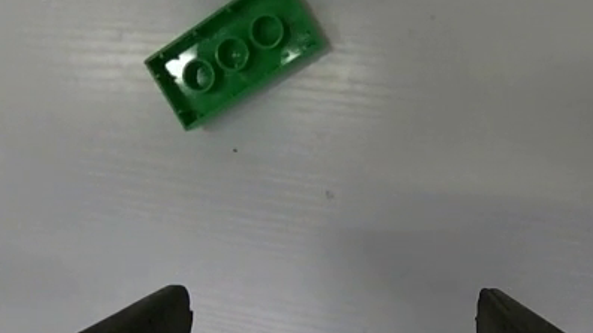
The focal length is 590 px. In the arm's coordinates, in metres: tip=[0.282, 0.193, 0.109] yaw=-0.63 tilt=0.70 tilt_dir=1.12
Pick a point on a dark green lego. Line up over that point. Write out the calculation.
Dark green lego: at (266, 35)
Spot straight below the gripper: (377, 229)
Offset right in the image ≈ -0.041 m
Offset up in the image ≈ 0.077 m
Image right, in the arm's axes = (cos(yaw), sin(yaw)) = (cos(-0.63), sin(-0.63)) = (0.808, -0.589)
Image up, in the arm's axes = (-sin(yaw), cos(yaw)) = (0.589, 0.808)
Move = offset right × image right + offset up × image up = -0.041 × (0.808, -0.589) + 0.077 × (0.589, 0.808) = (0.012, 0.086) m
New position = tip + move = (0.282, 0.193) + (0.012, 0.086) = (0.294, 0.279) m
Length of the move = √(0.012² + 0.086²) = 0.087 m
Lined up before the move (within 0.02 m)? 0.087 ≥ 0.02, so no
